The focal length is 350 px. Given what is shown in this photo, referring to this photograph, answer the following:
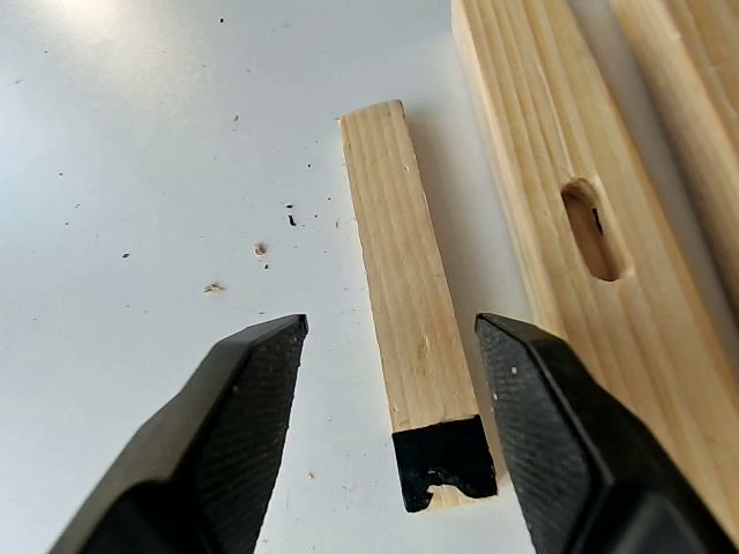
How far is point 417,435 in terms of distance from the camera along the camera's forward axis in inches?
4.37

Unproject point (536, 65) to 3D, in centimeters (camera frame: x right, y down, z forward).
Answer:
(6.1, -9.2, 13.7)

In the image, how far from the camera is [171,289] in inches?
5.89

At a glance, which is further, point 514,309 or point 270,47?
point 270,47

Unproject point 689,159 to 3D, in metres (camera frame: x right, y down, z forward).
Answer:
(0.116, -0.052, 0.131)

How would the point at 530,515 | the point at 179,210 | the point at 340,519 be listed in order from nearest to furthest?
the point at 530,515, the point at 340,519, the point at 179,210

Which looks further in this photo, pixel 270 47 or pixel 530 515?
pixel 270 47

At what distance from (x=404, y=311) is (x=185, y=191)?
0.395ft

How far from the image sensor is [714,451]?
100 mm

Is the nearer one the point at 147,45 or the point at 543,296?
the point at 543,296

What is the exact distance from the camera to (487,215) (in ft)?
0.455

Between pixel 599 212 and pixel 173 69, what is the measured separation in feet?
0.716

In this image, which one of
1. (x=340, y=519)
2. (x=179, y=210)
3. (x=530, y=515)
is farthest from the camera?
(x=179, y=210)

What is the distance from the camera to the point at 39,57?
0.209 m

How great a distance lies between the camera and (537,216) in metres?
0.122

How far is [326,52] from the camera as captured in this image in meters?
0.171

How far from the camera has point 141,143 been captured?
175mm

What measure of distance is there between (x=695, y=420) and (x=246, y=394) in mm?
125

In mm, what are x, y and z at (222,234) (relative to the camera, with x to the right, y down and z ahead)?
(-69, -28, 154)

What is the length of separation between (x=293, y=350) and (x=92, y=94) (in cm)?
21.1

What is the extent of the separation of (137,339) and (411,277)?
0.380 feet

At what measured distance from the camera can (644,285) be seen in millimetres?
112

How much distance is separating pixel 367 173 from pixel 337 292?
0.049 metres
